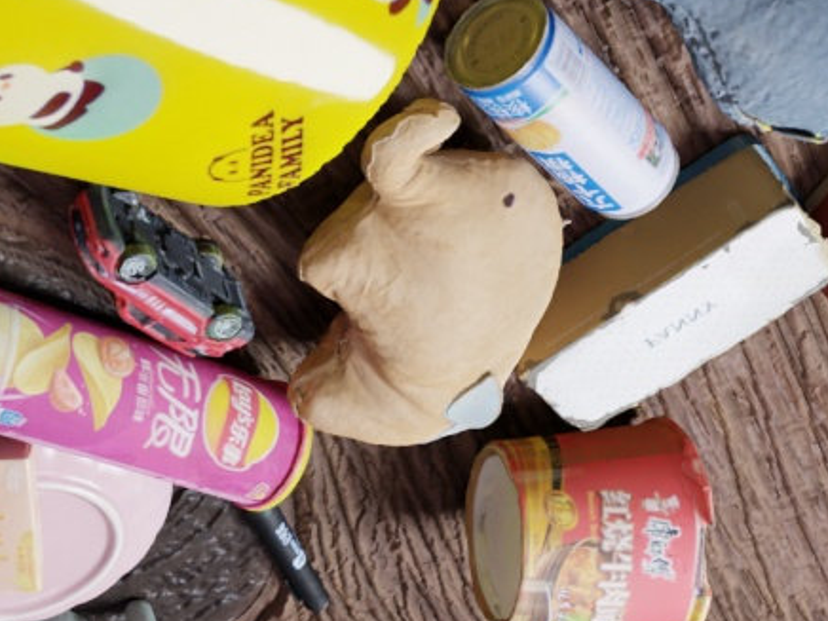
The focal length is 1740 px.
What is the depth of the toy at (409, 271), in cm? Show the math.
Edge pixels: (419, 98), (419, 446)
True size ~ 17.0 cm
Apparent size = 446 - 98 = 348 px
Depth = focal length * true size / apparent size = 1740 * 17.0 / 348 = 85.0 cm
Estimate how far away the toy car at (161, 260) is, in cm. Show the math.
Edge pixels: (69, 218), (253, 337)
True size ~ 10.5 cm
Apparent size = sqrt((253 - 69)**2 + (337 - 218)**2) = 219 px
Depth = focal length * true size / apparent size = 1740 * 10.5 / 219 = 83.4 cm
